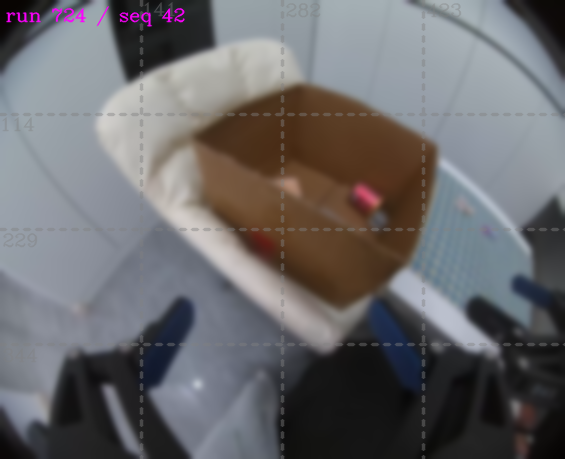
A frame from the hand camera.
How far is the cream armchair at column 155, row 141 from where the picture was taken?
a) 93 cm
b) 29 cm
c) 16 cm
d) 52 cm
b)

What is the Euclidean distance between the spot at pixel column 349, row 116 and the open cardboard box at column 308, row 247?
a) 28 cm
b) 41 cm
a)

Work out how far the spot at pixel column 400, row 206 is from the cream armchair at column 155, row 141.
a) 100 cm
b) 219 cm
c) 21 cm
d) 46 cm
d)

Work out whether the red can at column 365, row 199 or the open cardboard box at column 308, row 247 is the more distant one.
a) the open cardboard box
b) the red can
b)

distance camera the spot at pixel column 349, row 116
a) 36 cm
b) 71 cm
a)

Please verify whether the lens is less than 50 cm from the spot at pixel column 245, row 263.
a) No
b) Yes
b)

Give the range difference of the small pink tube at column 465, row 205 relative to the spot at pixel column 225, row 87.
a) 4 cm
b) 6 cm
b)

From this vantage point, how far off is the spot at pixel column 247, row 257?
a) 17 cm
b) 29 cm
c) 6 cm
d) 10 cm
b)

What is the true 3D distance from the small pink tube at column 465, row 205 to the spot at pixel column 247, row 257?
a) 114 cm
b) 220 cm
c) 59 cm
c)

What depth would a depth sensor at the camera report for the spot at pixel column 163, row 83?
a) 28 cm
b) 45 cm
a)

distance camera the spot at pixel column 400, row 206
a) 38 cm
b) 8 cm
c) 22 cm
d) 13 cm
a)

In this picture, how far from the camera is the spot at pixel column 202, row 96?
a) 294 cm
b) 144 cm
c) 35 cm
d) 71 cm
c)

